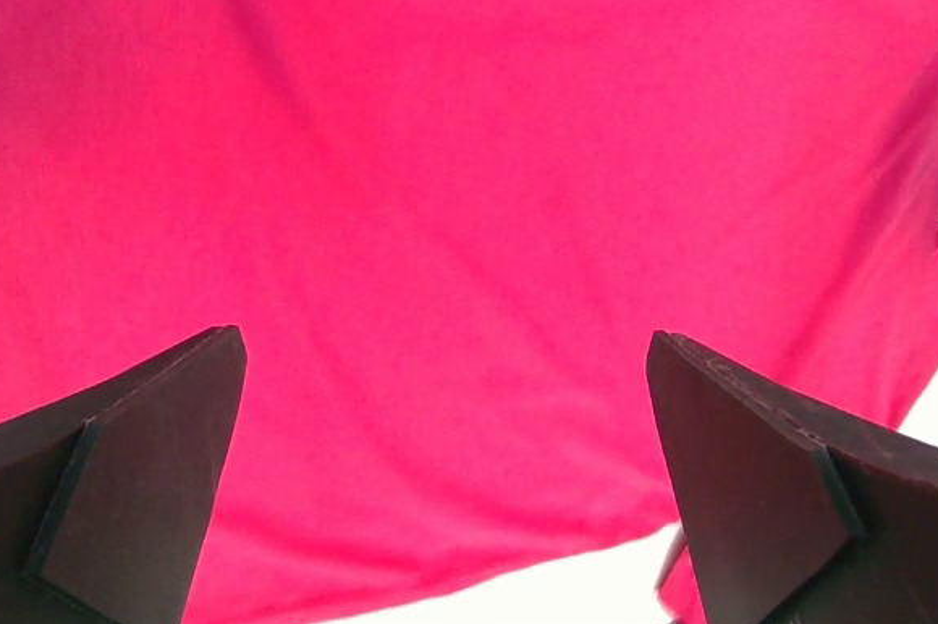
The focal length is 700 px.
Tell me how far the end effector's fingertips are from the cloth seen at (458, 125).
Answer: 14.3 centimetres.
